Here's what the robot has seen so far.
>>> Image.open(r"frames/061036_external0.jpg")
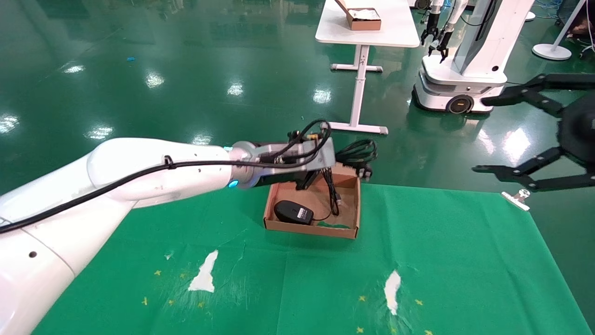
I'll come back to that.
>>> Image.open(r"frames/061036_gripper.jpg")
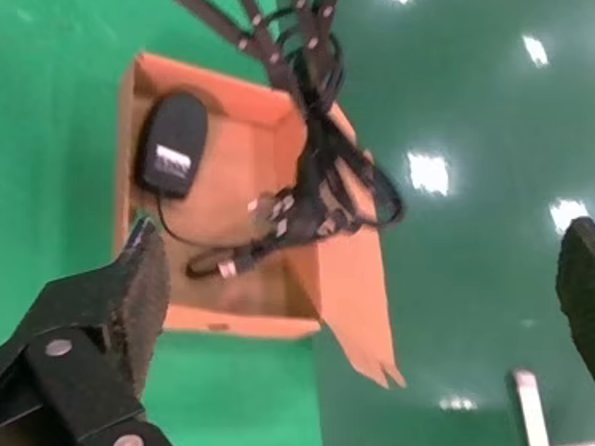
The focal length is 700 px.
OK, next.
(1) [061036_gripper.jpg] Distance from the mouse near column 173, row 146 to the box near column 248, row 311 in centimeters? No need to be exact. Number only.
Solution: 17
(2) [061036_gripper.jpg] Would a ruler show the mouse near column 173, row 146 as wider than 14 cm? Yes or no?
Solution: no
